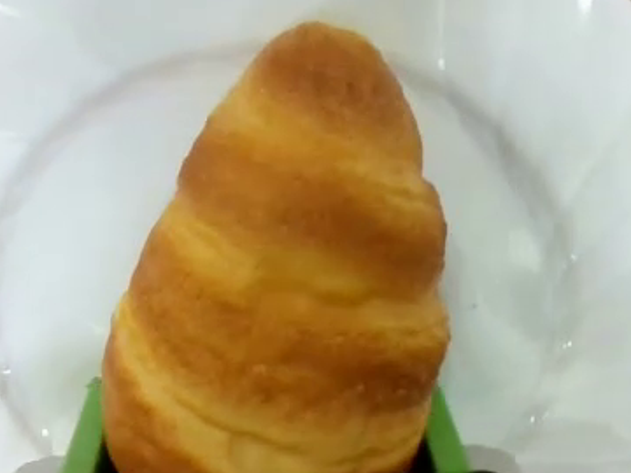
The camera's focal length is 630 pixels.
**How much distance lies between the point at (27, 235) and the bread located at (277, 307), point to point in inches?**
Best guess: 3 inches.

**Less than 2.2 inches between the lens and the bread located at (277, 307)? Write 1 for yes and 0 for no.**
0

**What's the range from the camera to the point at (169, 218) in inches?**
Estimated at 4 inches.

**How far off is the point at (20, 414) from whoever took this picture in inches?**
That's 6 inches.

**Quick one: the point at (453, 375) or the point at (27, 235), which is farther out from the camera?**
My answer is the point at (453, 375).

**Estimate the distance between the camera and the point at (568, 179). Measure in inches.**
Estimated at 5 inches.

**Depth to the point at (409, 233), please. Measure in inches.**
Estimated at 4 inches.

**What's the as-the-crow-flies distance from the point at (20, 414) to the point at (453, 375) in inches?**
That's roughly 4 inches.

